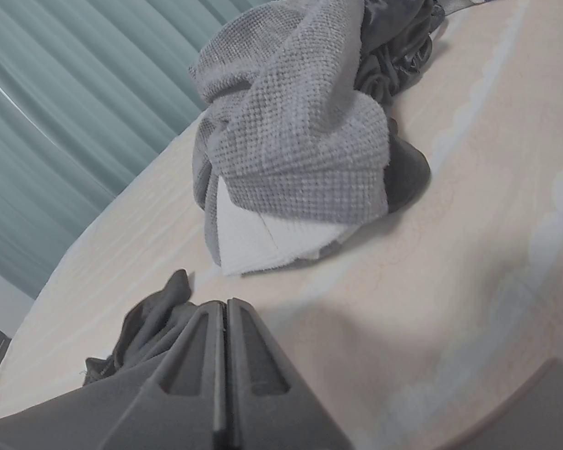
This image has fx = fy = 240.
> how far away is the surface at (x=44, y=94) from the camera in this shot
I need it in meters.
0.744 m
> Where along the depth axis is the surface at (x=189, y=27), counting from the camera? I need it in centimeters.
88.8 cm
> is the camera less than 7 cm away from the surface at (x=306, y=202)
no
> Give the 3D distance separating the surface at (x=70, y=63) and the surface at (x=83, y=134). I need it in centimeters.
42.2 cm
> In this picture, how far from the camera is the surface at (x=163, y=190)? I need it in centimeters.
47.7 cm
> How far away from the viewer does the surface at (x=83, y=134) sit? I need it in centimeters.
97.3 cm
